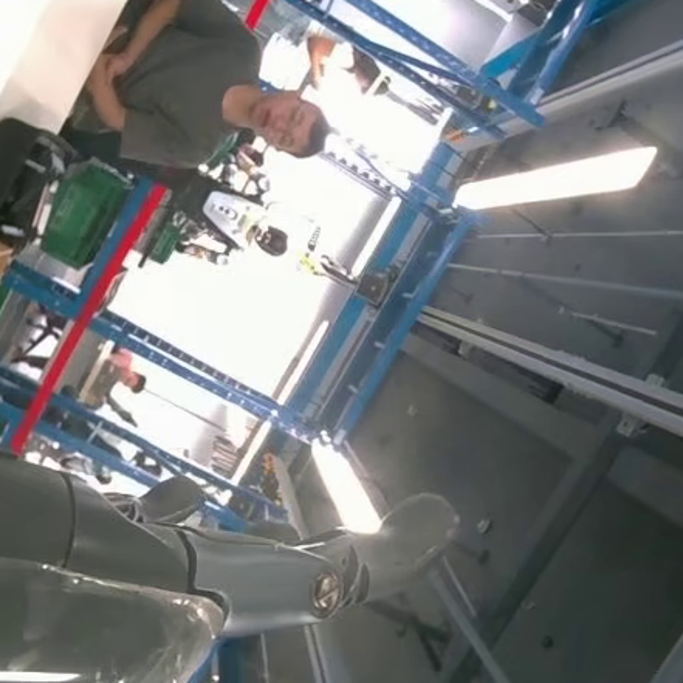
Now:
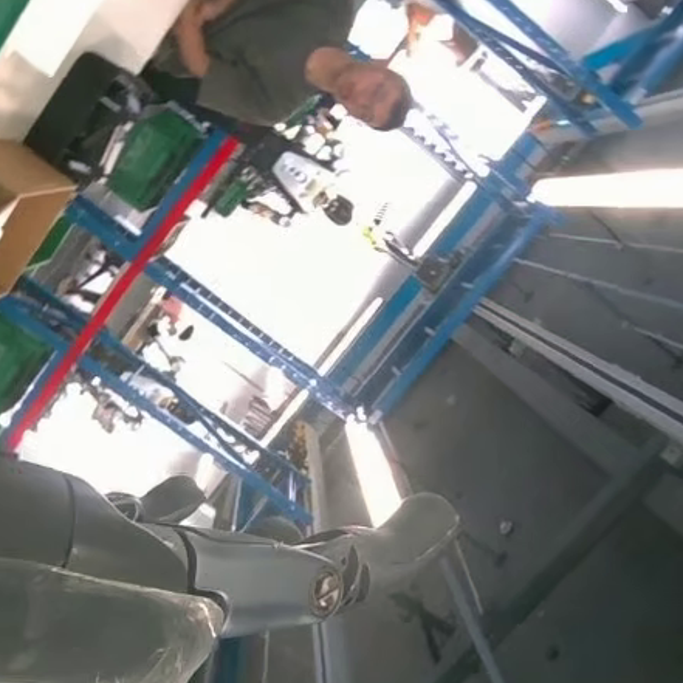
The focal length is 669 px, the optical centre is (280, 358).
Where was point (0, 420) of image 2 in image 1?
out of view
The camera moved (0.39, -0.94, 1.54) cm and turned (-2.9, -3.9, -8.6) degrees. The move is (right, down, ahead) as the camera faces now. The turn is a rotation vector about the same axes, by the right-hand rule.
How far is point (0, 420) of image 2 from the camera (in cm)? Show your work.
Same point in image 1: out of view, so can't triangulate
Estimated depth ≈ 269.3 cm
